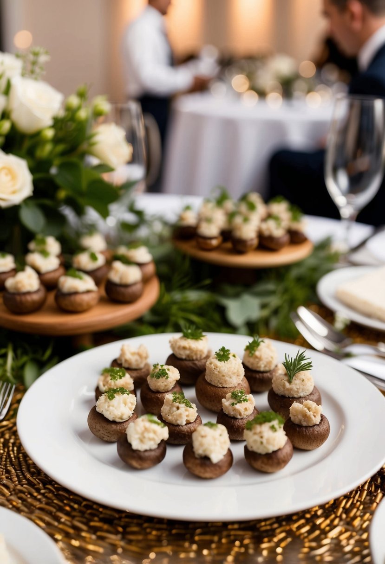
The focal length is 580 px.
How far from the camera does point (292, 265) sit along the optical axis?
120 cm

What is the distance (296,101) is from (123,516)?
3.73 m

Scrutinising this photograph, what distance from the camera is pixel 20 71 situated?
3.32ft

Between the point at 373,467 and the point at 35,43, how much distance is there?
330 inches

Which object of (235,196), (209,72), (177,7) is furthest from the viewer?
(177,7)

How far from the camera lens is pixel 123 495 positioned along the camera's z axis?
0.51 meters

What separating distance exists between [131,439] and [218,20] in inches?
366

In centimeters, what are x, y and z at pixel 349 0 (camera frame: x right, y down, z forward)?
(68, -122, 251)

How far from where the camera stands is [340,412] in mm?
663

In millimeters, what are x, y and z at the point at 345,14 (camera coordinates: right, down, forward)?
(688, -1203, 2596)

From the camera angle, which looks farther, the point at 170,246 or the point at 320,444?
the point at 170,246

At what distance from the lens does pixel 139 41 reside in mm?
4262

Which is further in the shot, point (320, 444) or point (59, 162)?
point (59, 162)

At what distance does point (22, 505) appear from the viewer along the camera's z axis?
577 mm

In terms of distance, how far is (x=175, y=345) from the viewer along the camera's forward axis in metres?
0.72

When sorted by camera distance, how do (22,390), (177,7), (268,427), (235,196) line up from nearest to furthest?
1. (268,427)
2. (22,390)
3. (235,196)
4. (177,7)

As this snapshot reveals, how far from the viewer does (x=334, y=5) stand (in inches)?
101

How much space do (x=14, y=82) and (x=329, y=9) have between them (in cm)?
211

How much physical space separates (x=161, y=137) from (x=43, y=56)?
14.3ft

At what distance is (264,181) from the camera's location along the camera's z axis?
3.43 meters

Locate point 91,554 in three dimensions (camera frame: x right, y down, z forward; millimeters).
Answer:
(-90, 243, 516)

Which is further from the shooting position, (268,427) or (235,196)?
(235,196)

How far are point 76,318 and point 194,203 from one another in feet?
2.73
